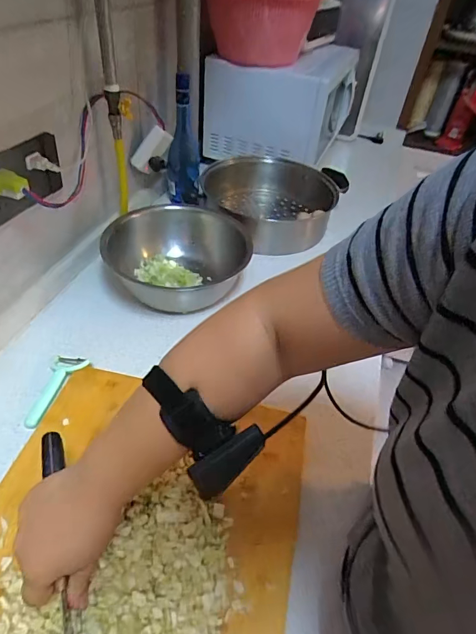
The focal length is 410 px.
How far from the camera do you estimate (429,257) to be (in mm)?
230

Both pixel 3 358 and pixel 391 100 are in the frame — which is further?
pixel 391 100

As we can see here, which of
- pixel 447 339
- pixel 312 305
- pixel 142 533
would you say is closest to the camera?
pixel 447 339

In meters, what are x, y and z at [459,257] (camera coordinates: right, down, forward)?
(0.115, -0.031, 0.213)

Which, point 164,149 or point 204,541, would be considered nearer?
point 204,541

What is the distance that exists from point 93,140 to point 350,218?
44.55 inches

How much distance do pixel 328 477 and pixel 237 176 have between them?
0.785 metres

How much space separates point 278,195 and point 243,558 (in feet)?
2.903

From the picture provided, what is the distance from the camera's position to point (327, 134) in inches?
53.71

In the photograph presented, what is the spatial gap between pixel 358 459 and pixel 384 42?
1.244 meters

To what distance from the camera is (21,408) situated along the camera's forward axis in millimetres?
587

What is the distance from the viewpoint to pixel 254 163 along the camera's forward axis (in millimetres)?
1087

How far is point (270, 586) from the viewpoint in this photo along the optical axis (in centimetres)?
43.8

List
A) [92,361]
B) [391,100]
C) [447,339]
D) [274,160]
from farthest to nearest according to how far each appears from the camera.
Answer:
[391,100]
[274,160]
[92,361]
[447,339]

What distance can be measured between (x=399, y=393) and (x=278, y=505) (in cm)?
27.2

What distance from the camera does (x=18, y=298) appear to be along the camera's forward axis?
69.0 centimetres

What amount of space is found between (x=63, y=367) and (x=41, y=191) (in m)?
0.299

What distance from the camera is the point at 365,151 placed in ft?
4.977

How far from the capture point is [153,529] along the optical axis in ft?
1.452

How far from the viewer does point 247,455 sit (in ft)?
1.137

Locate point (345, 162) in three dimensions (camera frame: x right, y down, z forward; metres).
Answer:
(0.396, -0.571, 1.512)

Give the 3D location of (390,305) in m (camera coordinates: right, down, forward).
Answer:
(0.095, -0.007, 0.256)

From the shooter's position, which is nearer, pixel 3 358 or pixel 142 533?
pixel 142 533
